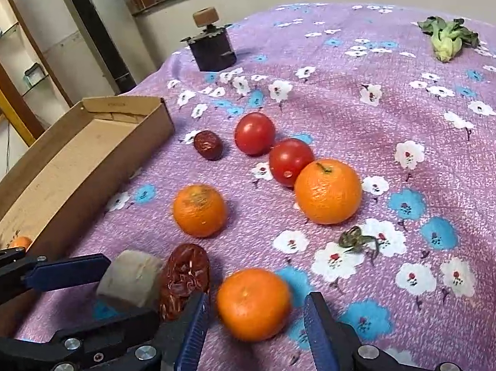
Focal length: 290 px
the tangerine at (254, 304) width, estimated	3.2 centimetres.
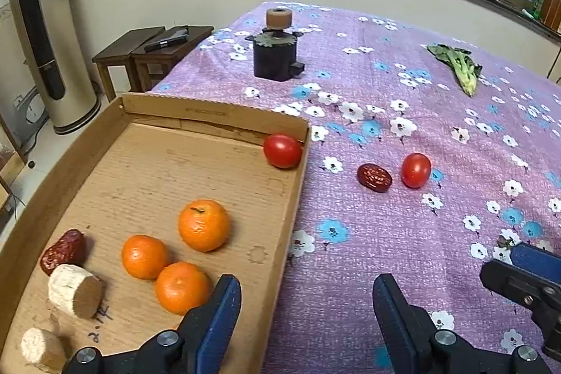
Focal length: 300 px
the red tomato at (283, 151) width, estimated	3.4 centimetres.
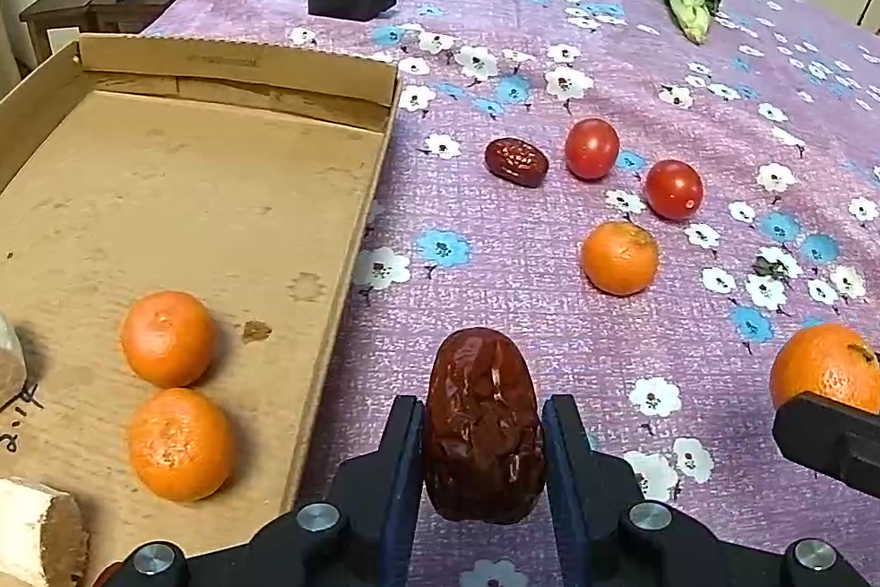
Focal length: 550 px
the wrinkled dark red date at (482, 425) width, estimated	2.4 centimetres.
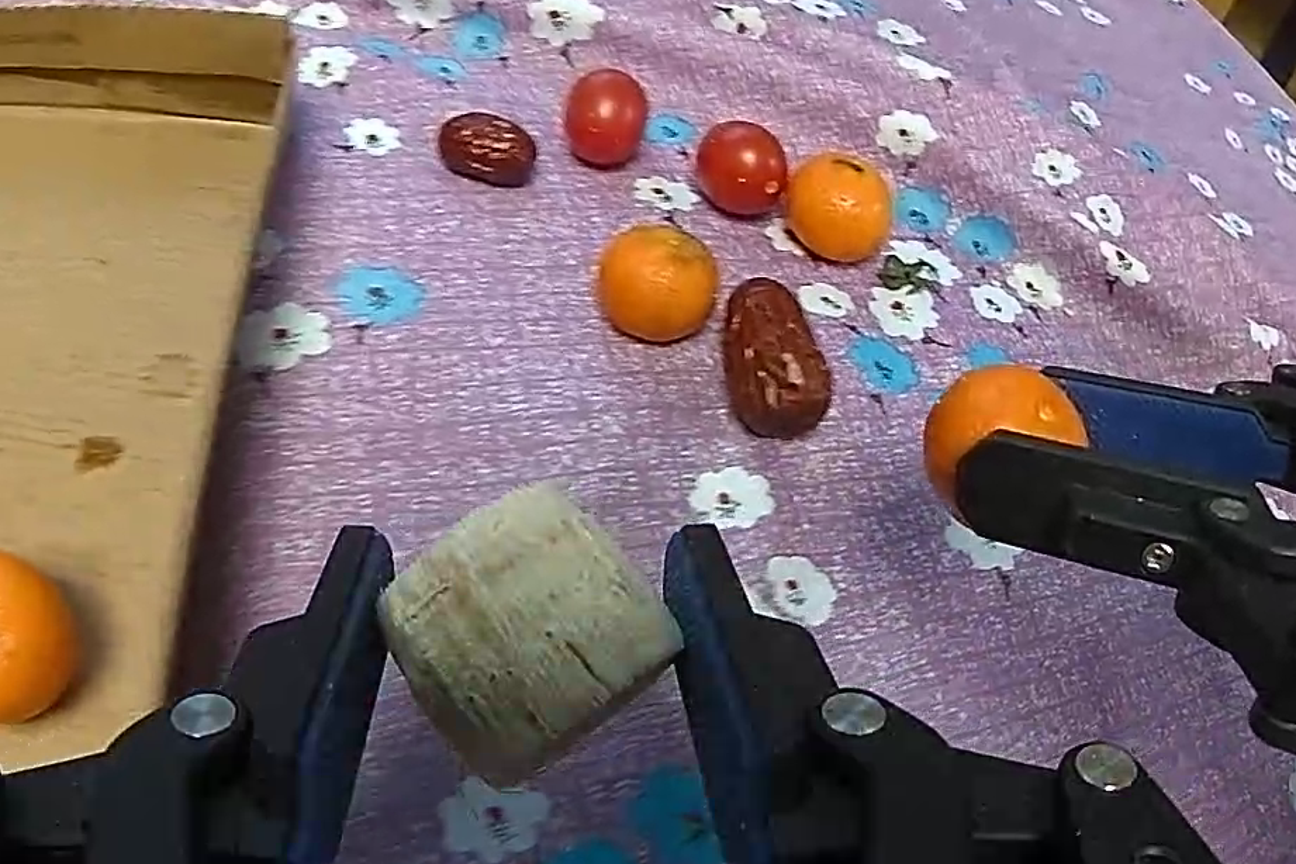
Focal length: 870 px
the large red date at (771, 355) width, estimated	2.5 centimetres.
